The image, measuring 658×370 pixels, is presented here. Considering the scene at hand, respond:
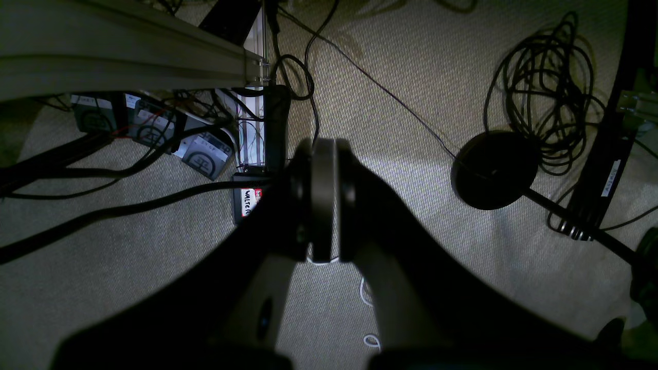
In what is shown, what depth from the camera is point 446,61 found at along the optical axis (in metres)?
0.622

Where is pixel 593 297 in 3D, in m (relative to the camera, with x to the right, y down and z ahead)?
(0.852, 0.364, 0.896)

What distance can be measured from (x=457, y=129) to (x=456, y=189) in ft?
0.513

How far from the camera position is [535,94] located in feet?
2.155

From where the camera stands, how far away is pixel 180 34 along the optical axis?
0.239m

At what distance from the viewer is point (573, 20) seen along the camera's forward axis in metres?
0.604

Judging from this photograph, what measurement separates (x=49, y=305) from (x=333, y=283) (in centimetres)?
83.5

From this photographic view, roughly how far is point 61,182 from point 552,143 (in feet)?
4.002

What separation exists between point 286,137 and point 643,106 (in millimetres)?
854

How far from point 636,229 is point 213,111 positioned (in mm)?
1210

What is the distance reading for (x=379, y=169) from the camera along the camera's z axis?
0.706 metres

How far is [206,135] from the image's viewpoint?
64.4cm

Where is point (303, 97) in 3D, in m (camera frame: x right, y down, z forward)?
(-0.060, -0.196, 0.633)

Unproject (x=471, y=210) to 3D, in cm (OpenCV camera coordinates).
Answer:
(38.5, 6.8, 76.1)

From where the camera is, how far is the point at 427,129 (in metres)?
0.674

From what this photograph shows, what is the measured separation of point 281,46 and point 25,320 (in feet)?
3.592

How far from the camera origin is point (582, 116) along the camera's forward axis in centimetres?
68.0

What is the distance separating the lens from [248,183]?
608 mm

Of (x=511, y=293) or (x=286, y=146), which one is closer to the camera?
(x=286, y=146)

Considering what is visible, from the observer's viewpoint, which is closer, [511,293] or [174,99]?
[174,99]
